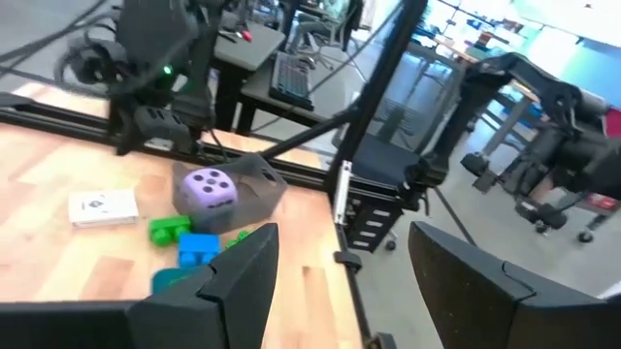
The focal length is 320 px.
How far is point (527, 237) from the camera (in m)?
2.778
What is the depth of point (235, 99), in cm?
102.2
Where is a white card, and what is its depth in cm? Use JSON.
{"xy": [103, 206], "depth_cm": 52.5}
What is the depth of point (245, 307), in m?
0.071
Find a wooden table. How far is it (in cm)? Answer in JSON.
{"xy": [58, 165], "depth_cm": 58.0}
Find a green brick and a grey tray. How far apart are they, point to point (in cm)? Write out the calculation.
Green brick: at (169, 230), depth ≈ 52.5 cm
Grey tray: at (254, 184), depth ≈ 68.7 cm
Difference in the image plane ≈ 13.5 cm
Depth difference = 68.7 − 52.5 = 16.2 cm
Distance = √(difference in the image plane² + depth difference²) = √(13.5² + 16.2²) = 21.1 cm
